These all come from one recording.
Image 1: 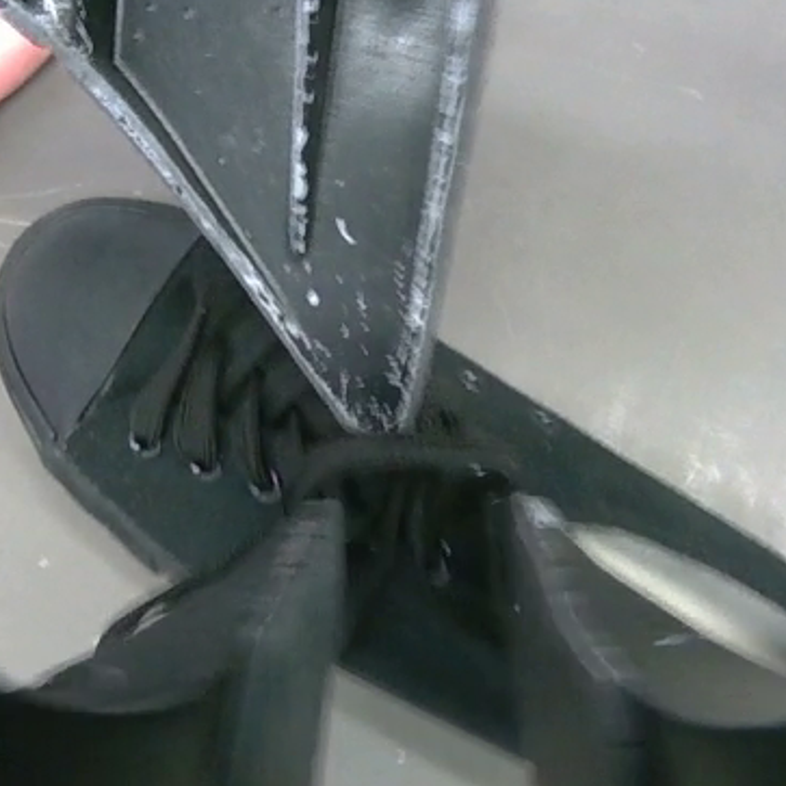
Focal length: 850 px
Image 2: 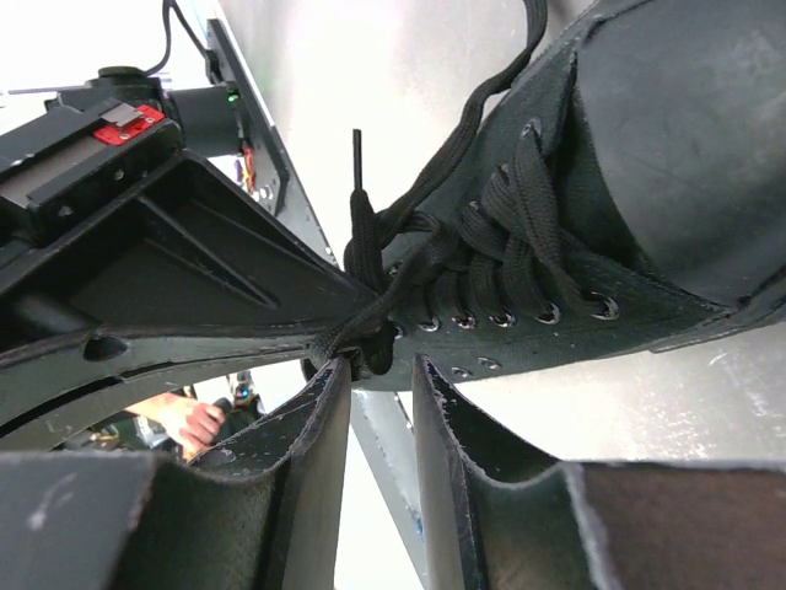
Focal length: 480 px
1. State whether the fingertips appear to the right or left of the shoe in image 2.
Left.
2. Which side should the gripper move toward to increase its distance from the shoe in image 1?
Right.
